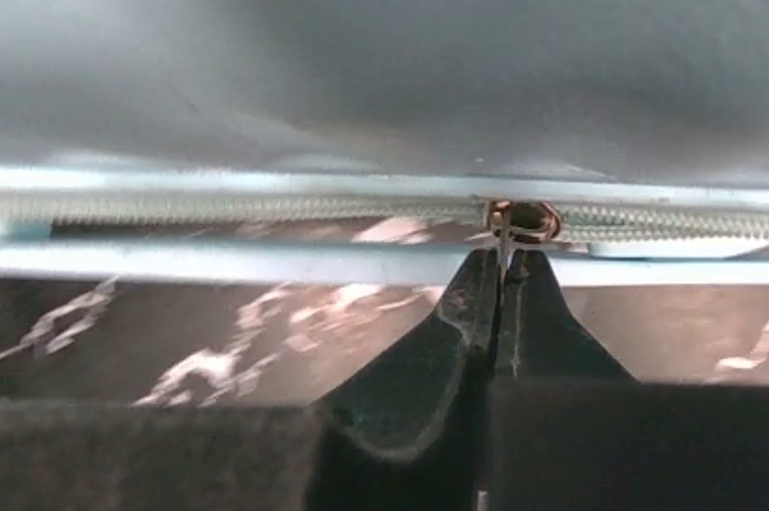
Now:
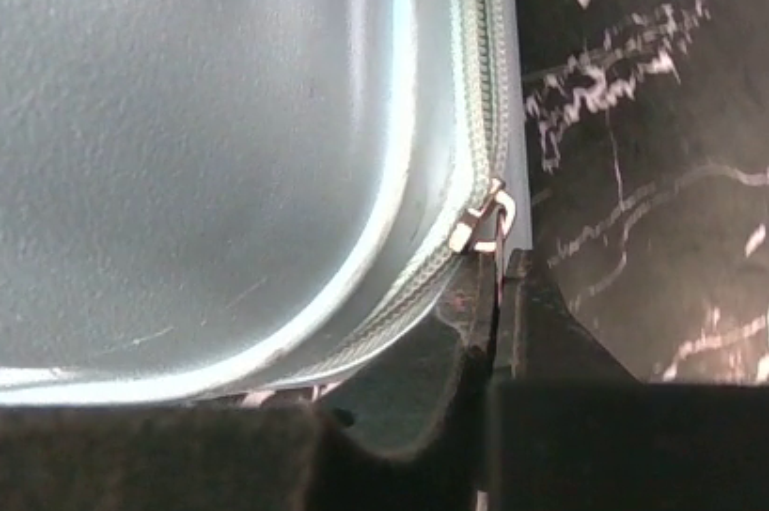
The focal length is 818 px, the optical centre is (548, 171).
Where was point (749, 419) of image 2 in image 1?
on the gripper
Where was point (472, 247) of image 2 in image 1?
moved
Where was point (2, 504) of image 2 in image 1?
on the gripper
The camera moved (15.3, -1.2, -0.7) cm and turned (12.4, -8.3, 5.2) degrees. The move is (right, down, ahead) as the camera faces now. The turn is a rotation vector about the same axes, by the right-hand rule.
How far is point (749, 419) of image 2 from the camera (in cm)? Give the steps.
In image 1: it moves with the camera, so can't triangulate
Depth ~ 3.3 cm
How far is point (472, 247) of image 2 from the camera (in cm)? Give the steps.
In image 1: it moved, so can't triangulate
Depth ~ 13.6 cm
